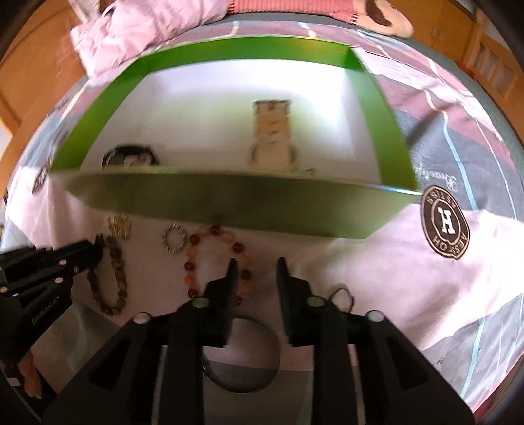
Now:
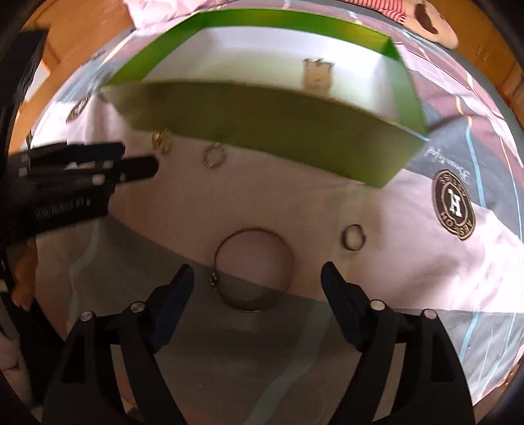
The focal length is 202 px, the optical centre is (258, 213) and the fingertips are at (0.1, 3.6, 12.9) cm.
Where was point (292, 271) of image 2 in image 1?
[279, 350]
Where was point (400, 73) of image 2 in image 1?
[368, 87]
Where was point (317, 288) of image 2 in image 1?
[309, 360]
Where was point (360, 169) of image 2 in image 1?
[340, 227]
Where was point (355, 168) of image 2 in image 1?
[335, 227]
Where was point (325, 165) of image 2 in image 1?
[299, 230]
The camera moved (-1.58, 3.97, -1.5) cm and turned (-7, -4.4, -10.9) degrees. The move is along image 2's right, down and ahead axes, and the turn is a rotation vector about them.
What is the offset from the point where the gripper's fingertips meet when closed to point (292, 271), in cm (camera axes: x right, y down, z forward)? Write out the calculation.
In image 1: (279, 350)
Lens distortion: too large to triangulate
Depth ≈ 13.6 cm
Right of the camera ≈ 2.3 cm
Down from the camera ≈ 4.1 cm
Offset = (right, down, depth) − fingertips = (2.3, 4.1, 13.6) − (0.1, 3.6, 12.9) = (2.2, 0.5, 0.7) cm
Between the fingers? maybe
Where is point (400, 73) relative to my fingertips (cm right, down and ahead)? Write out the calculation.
In image 1: (368, 87)
Lens distortion: too large to triangulate
Depth ≈ 11.9 cm
Right of the camera ≈ 13.4 cm
Down from the camera ≈ -13.2 cm
Offset = (right, down, depth) − fingertips = (13.4, -13.2, 11.9) − (0.1, 3.6, 12.9) = (13.3, -16.8, -1.0) cm
Between the fingers? no
